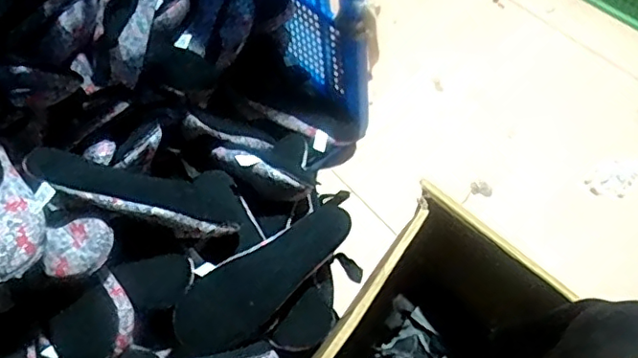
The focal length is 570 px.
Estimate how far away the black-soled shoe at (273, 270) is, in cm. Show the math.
Edges: (175, 335), (350, 229)
Real span across the view ≈ 26.1 cm
Apparent span = √((350 - 175)² + (335 - 229)²) = 205 px
Depth = focal length · real span / apparent span = 570 · 26.1 / 205 = 72.6 cm
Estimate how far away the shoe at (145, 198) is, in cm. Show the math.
Edges: (25, 171), (239, 216)
Real span across the view ≈ 26.8 cm
Apparent span = √((239 - 25)² + (216 - 171)²) = 219 px
Depth = focal length · real span / apparent span = 570 · 26.8 / 219 = 69.8 cm
